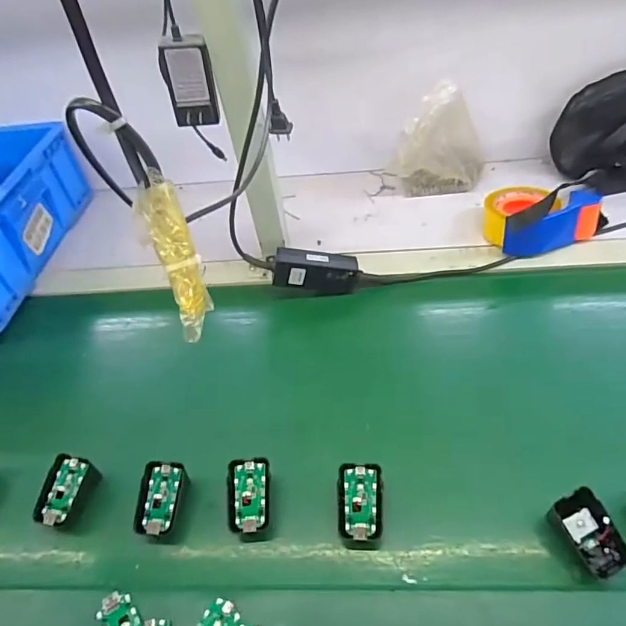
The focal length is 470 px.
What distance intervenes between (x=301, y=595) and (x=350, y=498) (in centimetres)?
9.7

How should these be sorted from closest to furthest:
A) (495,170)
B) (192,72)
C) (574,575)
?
(574,575)
(192,72)
(495,170)

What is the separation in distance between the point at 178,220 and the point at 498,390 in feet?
2.555

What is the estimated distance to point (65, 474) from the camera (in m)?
0.519

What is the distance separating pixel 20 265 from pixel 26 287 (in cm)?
3.7

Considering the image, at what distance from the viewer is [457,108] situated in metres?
0.721

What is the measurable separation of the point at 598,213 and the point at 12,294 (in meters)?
0.877

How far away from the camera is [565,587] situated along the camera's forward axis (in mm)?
422

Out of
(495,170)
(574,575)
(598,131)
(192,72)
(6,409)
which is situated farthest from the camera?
(495,170)

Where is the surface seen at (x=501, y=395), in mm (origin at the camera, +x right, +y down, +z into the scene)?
(346, 150, 853)

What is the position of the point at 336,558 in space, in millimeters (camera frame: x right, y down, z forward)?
(24, 236, 458)

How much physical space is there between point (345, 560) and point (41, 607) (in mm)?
436

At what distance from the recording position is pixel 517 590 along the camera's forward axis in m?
0.426

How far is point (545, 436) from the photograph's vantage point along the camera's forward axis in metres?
0.837

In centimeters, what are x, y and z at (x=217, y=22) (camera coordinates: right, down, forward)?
(-9.7, -29.9, 48.2)

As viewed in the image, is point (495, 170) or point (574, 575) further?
point (495, 170)

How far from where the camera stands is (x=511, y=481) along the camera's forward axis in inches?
33.15

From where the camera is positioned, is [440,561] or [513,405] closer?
[440,561]

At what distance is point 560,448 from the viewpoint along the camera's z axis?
0.826 meters

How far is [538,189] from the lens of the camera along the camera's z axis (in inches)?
27.64

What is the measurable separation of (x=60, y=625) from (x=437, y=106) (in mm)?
913

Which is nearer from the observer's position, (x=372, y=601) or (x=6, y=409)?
(x=372, y=601)

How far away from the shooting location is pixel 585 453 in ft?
2.674
